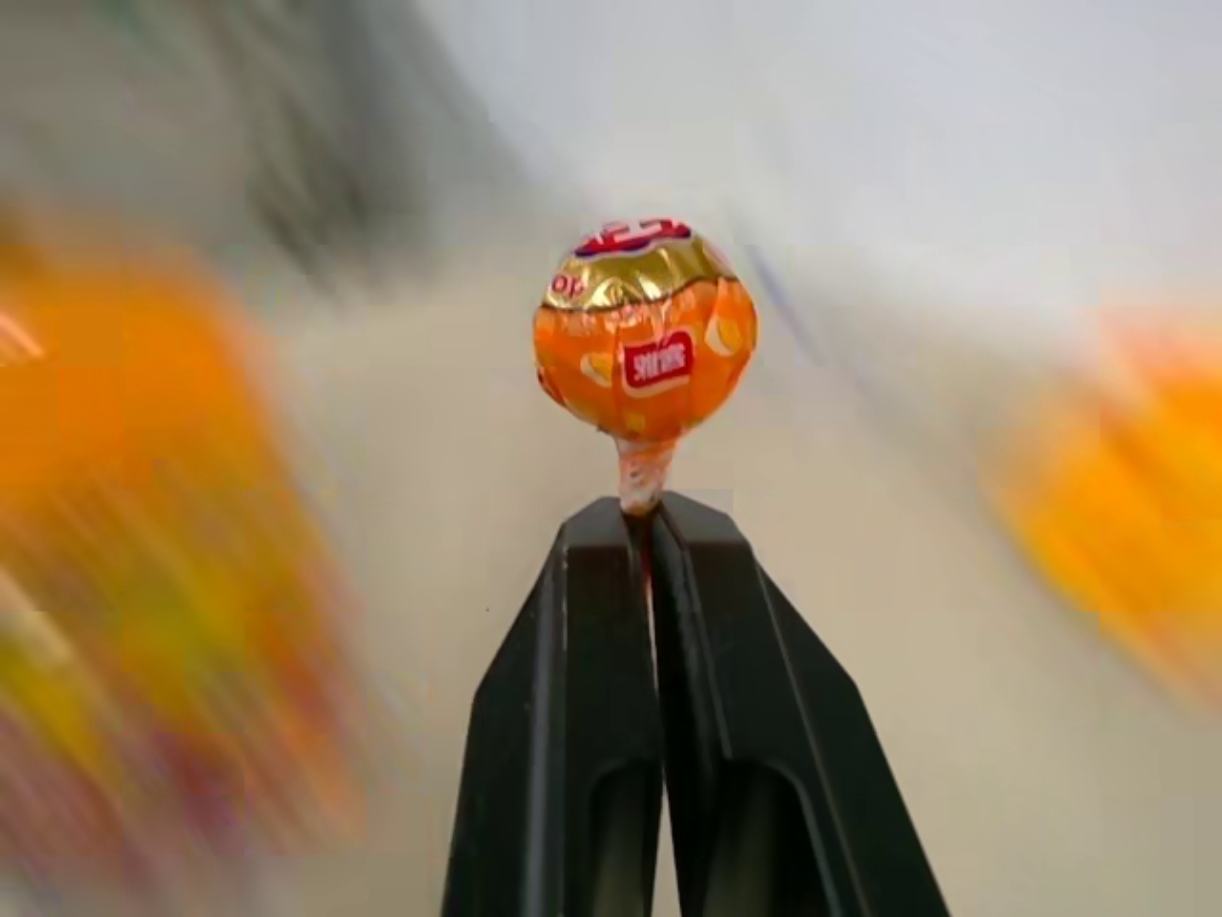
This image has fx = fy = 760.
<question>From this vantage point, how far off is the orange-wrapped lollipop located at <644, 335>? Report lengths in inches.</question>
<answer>3 in</answer>
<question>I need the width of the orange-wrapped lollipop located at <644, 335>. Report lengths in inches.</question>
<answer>1 in</answer>
